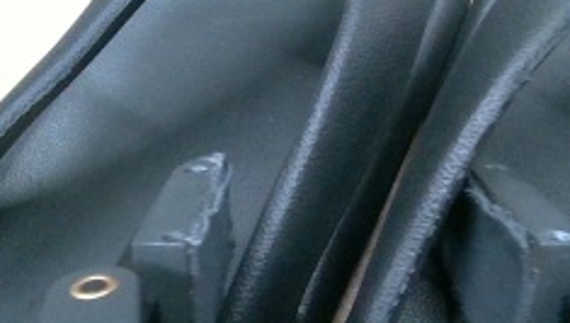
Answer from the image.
> How far does the camera sit from the spot at pixel (479,122) (centimetres)?
Roughly 7.9 centimetres
> How far does the camera sit from the spot at pixel (445,188) (centimetres)?
Roughly 8.1 centimetres
> How far does the camera sit from the spot at pixel (326,210) (centimetres)?
Roughly 8.6 centimetres
> How far does the camera sit from the spot at pixel (173,195) (centimetres)?
Roughly 8.6 centimetres
> How far does the camera sit from the spot at pixel (8,231) (centimetres)?
Roughly 14.7 centimetres
> How far does the camera sit from the spot at pixel (137,312) (centimetres)?
Roughly 6.5 centimetres
> From the camera, how far is the spot at pixel (408,212) (centimetres)?
Roughly 8.3 centimetres
